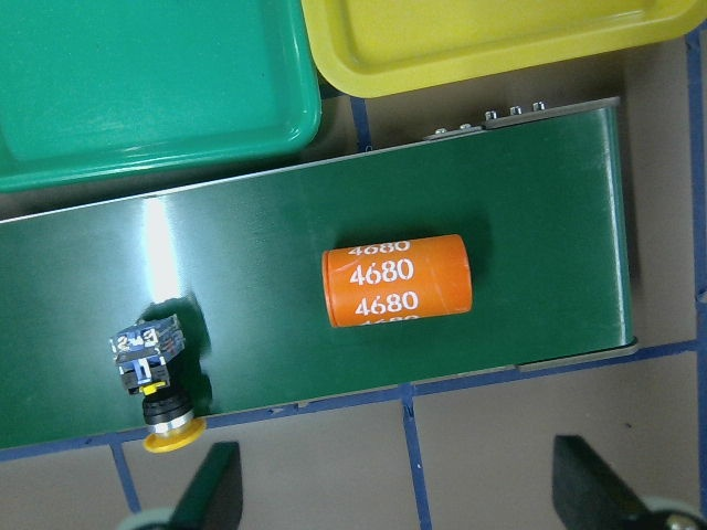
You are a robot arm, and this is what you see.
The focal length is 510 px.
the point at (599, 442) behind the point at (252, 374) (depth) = 3.5 inches
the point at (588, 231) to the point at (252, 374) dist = 9.0 inches
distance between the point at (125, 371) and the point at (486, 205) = 9.4 inches
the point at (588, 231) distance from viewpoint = 12.3 inches
